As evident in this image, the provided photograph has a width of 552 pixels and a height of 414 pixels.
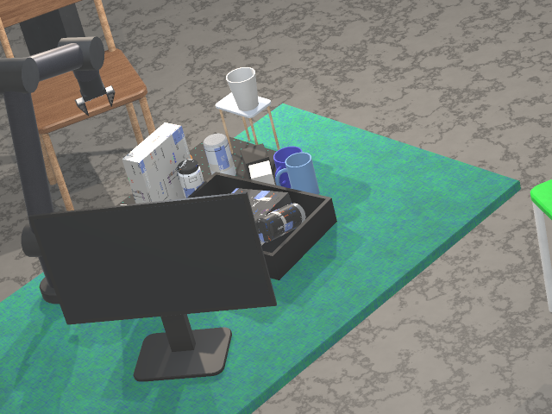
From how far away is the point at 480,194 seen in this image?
4173 mm

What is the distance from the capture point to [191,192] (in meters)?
4.360

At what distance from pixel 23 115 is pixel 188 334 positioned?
0.670 m

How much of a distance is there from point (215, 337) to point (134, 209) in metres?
0.430

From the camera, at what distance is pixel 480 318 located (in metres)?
5.252

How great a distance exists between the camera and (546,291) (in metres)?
5.169

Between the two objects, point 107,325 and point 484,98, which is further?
point 484,98

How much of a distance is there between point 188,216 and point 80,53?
0.734 metres

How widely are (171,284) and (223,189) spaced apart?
68.1 cm

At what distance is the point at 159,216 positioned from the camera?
365.0 centimetres

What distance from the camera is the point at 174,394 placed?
3.772 meters

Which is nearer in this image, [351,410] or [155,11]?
[351,410]

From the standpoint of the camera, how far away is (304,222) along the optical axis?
161.44 inches

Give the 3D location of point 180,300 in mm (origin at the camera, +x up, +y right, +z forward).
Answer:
(-215, -219, 3782)

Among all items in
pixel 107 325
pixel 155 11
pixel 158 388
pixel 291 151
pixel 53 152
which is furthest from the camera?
pixel 155 11

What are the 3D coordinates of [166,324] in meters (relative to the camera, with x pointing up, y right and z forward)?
(-0.275, -0.255, 3.842)

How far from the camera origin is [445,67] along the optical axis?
6.608 meters
